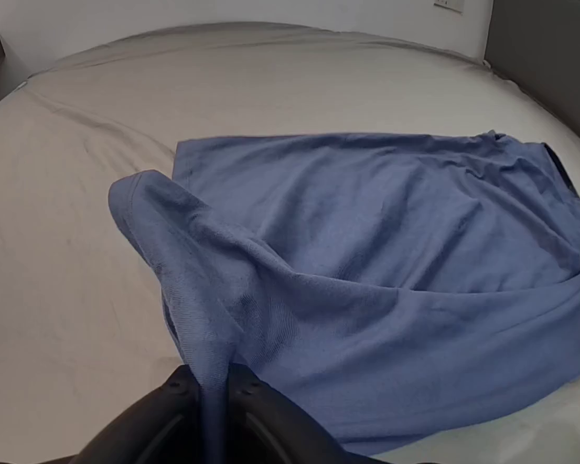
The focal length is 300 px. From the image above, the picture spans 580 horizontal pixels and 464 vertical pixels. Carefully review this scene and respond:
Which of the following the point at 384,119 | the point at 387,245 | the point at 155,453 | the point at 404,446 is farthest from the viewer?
the point at 384,119

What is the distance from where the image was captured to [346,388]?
0.165 meters

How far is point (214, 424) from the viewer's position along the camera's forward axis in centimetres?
8.4

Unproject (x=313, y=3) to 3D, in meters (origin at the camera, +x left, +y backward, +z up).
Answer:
(-0.153, -0.971, 0.893)

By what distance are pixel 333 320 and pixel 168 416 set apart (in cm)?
13.6

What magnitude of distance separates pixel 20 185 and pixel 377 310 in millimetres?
450

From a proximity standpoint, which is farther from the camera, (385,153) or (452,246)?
(385,153)

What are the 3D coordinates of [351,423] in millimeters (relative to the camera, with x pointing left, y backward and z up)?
(-42, -151, -109)

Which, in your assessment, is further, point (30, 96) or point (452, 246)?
point (30, 96)

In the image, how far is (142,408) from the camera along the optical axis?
0.068 meters

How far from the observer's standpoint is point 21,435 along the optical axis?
114mm

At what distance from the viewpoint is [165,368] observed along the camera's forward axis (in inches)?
6.91

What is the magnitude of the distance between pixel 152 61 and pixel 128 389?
0.800 m

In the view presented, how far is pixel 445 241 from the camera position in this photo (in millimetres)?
254

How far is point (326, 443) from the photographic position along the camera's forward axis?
0.211 ft

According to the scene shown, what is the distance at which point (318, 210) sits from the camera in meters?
0.278

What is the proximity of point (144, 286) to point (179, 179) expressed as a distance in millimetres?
135

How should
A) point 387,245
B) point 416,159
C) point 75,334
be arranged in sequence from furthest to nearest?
point 416,159 > point 387,245 > point 75,334

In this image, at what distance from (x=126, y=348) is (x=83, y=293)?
6.8 centimetres

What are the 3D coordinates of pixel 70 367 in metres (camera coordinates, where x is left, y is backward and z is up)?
(0.154, -0.159, -0.102)

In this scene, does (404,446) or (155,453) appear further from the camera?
(404,446)

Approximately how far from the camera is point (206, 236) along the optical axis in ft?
0.578

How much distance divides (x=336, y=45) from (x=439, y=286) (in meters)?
0.859
